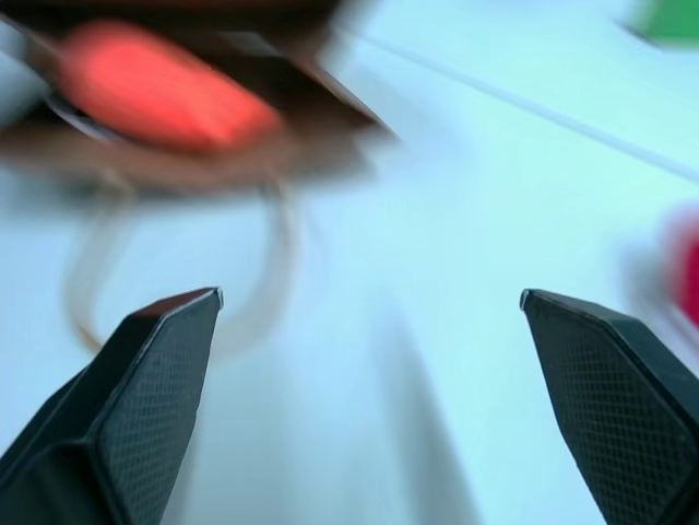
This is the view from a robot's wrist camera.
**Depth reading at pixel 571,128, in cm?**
28.4cm from the camera.

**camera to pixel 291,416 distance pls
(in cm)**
Approximately 13.7cm.

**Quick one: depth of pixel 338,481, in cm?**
Approximately 12.5cm.

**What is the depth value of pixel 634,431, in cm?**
6.4cm or so.

